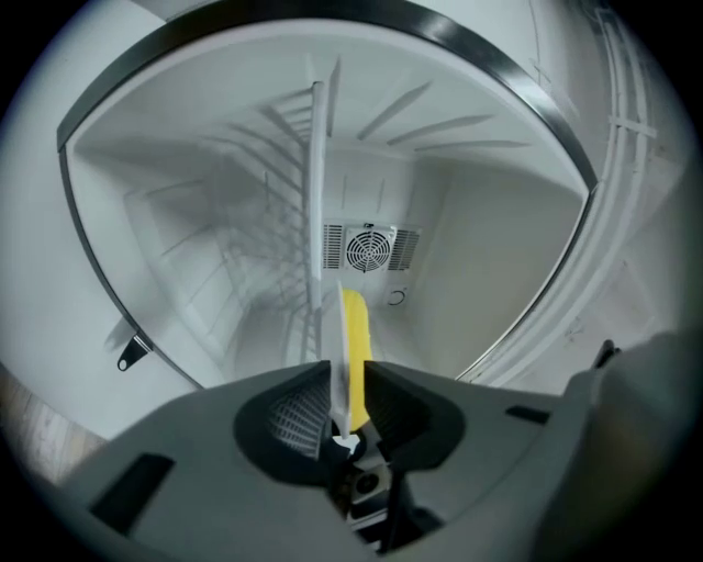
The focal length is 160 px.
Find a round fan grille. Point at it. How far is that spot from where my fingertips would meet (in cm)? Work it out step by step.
Where the fingertips would meet: at (362, 357), depth ≈ 11.0 cm
Round fan grille: at (369, 248), depth ≈ 28.9 cm
Forward = object depth - fingertip depth = 28.9 - 11.0 = 17.9 cm
Right of the fingertips ≈ 2.5 cm
Down from the fingertips ≈ -11.1 cm
Distance = √(forward² + right² + down²) = √(17.9² + 2.5² + (-11.1)²) = 21.2 cm
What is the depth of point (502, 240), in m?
0.16
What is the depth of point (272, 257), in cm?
28.4
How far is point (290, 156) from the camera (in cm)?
19.1
